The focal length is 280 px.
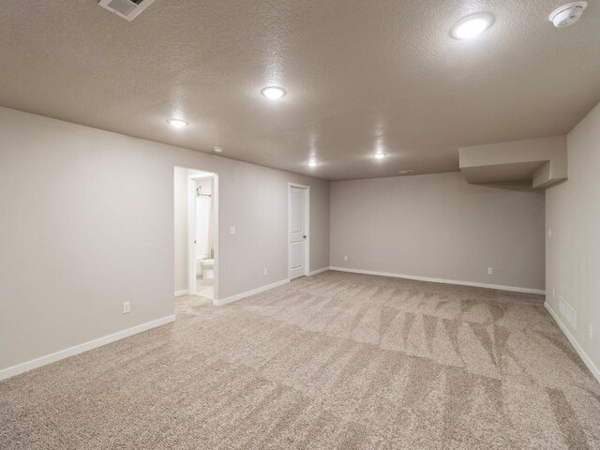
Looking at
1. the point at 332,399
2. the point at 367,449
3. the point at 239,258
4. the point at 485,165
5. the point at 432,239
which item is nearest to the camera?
the point at 367,449

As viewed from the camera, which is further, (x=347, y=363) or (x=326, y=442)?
(x=347, y=363)

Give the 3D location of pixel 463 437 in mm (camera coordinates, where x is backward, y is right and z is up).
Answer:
(-1784, 1047, -1359)

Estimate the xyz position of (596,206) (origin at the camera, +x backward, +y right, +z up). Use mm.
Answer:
(-2438, 2595, 160)

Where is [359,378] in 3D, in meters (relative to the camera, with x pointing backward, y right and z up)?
(-2.45, 0.52, -1.34)

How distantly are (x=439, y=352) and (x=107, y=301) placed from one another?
12.1 feet

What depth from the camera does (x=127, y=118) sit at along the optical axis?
9.03ft

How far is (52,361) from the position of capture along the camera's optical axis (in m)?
2.74

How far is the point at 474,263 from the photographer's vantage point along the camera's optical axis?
566 cm

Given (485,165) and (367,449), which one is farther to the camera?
(485,165)

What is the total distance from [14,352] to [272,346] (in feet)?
7.71

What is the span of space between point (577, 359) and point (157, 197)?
16.3 ft

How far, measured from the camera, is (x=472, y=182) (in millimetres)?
5305

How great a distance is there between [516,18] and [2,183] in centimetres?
390

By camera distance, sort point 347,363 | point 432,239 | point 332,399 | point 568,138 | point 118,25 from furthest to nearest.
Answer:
point 432,239 > point 568,138 > point 347,363 > point 332,399 > point 118,25

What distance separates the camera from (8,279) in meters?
2.51

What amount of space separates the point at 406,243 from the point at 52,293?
6.12m

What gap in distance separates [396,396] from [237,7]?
8.98 ft

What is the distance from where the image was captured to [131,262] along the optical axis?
11.1ft

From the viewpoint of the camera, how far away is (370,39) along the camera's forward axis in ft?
4.97

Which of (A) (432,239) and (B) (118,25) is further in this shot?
(A) (432,239)

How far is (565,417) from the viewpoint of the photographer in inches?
77.1

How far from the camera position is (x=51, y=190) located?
2742 mm
